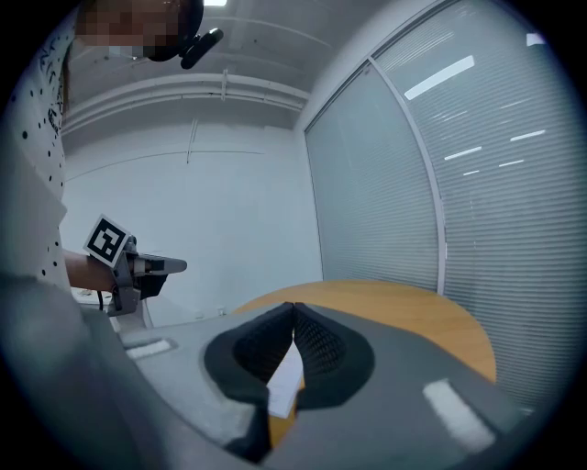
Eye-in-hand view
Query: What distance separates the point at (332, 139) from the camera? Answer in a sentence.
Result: The camera is 1.15 meters from the point at (332, 139).
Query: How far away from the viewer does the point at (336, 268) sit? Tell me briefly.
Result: 1.28 meters, roughly.
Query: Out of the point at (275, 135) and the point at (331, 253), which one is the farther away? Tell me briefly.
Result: Probably the point at (275, 135).
